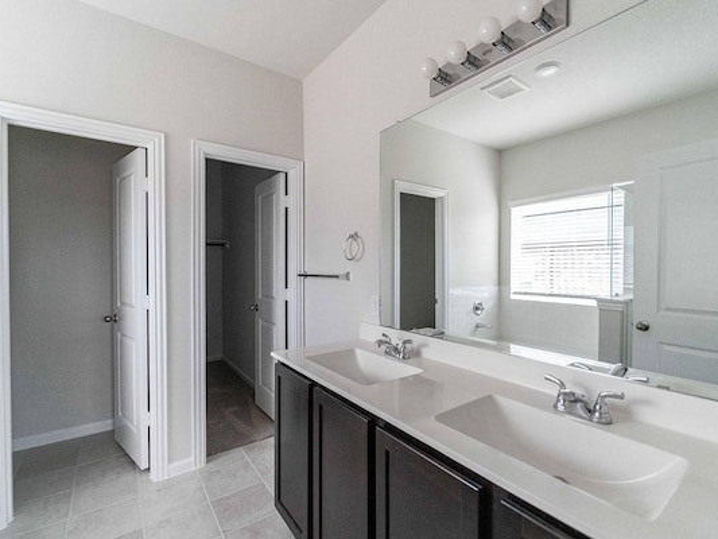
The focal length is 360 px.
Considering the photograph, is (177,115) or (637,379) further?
(177,115)

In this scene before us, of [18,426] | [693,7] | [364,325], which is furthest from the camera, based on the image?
[18,426]

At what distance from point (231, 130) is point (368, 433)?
2.32 meters

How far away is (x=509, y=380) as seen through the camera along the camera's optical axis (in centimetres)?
140

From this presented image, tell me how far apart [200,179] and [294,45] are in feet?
3.70

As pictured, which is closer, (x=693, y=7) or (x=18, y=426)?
(x=693, y=7)

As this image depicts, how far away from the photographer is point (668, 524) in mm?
632

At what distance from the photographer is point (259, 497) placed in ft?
7.14

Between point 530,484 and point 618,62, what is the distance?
1.33 meters

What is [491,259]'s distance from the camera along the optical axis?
1533 millimetres

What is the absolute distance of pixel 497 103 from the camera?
1518mm

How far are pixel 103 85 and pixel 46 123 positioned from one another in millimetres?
381

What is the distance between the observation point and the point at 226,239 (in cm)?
501

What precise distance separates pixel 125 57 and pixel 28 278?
185 cm

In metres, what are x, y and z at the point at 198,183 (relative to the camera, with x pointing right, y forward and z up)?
(-1.08, 2.52, 0.58)

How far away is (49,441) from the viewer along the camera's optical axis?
9.64 feet

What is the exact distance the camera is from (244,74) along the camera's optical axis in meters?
2.71

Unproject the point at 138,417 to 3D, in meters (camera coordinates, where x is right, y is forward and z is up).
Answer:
(-1.47, 2.52, -0.99)

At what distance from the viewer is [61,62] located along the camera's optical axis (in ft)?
7.00

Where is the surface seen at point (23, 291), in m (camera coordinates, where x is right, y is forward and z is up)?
(-2.53, 2.90, -0.17)

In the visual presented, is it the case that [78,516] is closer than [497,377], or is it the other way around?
[497,377]

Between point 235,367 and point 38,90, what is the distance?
3450mm

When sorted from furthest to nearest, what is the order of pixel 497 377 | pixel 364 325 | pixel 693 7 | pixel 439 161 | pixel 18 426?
pixel 18 426, pixel 364 325, pixel 439 161, pixel 497 377, pixel 693 7
